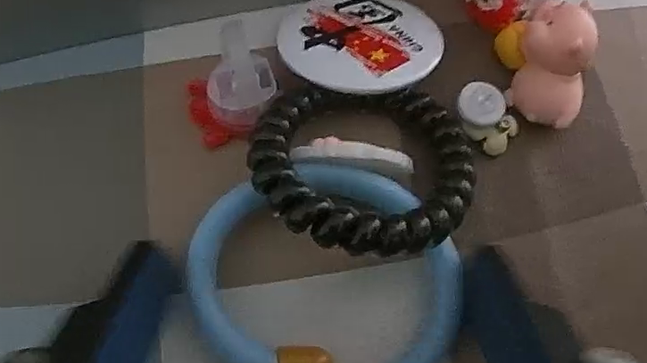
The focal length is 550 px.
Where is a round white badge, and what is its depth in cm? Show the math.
Position in the image: (357, 45)
Edge pixels: (277, 43), (443, 43)
Size in the image = 443 - 277 = 166 px
Real size ≈ 4.1 cm
Distance = focal length * real size / size in the image = 550 * 4.1 / 166 = 13.6 cm
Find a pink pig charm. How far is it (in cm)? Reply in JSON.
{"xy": [560, 32], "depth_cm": 12.5}
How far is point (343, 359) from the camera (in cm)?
11.1
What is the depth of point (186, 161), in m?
0.131
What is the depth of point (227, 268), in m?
0.120
